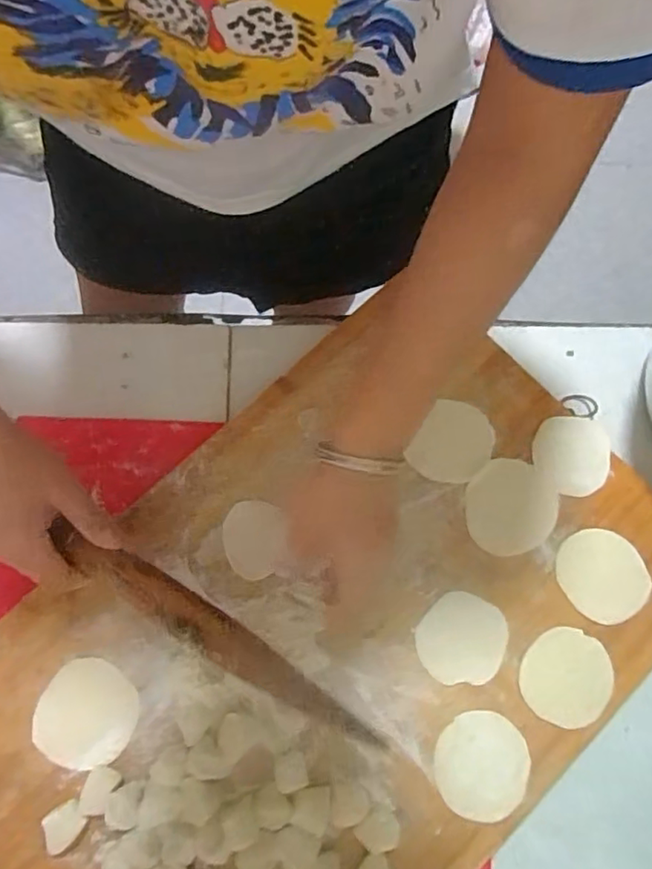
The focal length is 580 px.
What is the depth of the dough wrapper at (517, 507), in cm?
46.9
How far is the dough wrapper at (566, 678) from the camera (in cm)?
43.6
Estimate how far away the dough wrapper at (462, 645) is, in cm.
44.5
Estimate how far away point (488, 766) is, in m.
0.422
